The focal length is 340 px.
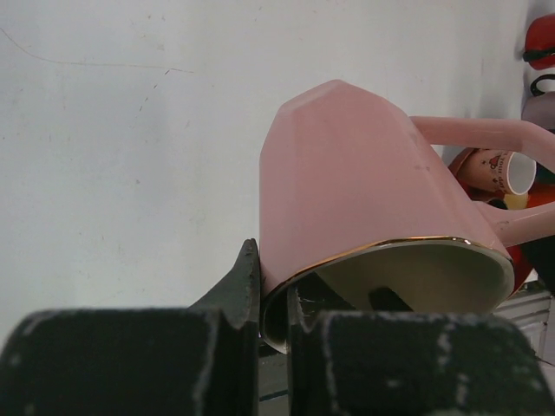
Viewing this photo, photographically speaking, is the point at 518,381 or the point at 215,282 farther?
the point at 215,282

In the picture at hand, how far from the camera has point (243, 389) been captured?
0.225ft

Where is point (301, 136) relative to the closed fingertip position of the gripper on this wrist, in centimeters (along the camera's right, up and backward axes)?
(1.0, 4.7, 1.7)

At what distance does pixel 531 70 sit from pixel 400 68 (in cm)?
31.4

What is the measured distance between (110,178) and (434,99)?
45.5 cm

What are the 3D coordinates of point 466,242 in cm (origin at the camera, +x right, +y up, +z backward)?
(5.0, -0.8, -9.0)

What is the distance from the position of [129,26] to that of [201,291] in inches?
11.06

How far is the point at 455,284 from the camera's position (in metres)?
0.132

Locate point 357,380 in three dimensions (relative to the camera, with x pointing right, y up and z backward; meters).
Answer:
(0.008, -0.017, -0.034)

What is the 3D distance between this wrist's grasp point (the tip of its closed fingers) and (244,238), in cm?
25.4

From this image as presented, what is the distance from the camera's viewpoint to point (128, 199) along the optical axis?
0.339 meters

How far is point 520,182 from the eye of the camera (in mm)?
487

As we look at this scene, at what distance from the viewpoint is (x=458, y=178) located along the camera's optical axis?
0.537m

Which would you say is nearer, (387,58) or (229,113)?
(229,113)

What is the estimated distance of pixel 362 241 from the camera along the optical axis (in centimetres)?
9.0

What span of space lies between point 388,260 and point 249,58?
12.22 inches

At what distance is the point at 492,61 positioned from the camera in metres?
0.553

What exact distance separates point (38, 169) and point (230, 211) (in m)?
0.186

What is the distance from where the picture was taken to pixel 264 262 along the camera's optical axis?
0.109 m

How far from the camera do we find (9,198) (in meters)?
0.296

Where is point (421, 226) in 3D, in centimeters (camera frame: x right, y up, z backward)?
(3.8, -0.4, -9.0)

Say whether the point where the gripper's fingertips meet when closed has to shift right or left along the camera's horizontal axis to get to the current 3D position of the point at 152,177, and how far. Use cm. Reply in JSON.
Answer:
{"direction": "left", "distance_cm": 13.0}

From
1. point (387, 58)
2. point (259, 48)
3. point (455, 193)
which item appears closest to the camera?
point (455, 193)

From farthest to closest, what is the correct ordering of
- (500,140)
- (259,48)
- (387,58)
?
(387,58)
(259,48)
(500,140)

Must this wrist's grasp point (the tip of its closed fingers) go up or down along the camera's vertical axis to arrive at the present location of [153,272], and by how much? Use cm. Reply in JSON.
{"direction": "down", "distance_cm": 4.8}

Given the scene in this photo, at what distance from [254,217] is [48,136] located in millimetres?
218

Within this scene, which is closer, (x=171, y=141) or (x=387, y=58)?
(x=171, y=141)
